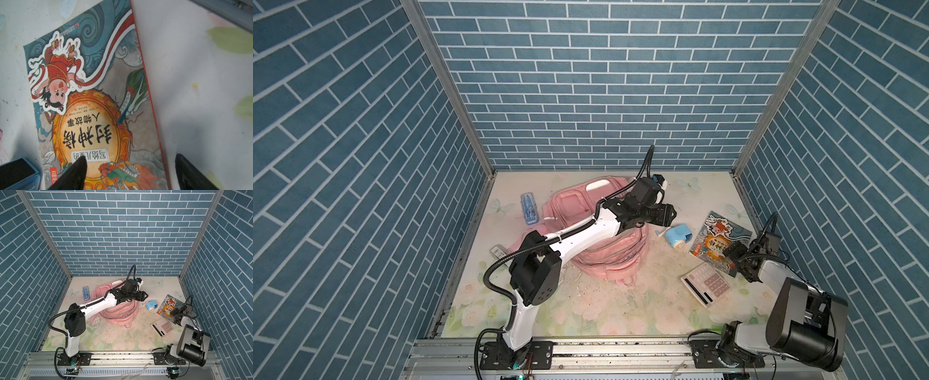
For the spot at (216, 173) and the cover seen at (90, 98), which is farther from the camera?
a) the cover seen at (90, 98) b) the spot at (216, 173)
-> a) the cover seen at (90, 98)
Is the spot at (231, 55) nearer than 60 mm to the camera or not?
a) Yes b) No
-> b) No
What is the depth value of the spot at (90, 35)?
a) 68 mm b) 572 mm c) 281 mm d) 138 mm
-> d) 138 mm
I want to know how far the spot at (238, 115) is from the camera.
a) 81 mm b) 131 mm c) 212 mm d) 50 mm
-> a) 81 mm
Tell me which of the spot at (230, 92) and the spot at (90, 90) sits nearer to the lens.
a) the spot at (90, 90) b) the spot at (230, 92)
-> b) the spot at (230, 92)
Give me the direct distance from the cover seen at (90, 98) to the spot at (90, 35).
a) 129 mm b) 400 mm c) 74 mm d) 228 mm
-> c) 74 mm
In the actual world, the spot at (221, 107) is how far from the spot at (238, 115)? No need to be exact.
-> 12 mm.
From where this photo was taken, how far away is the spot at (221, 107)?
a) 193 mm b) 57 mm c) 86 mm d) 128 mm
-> c) 86 mm
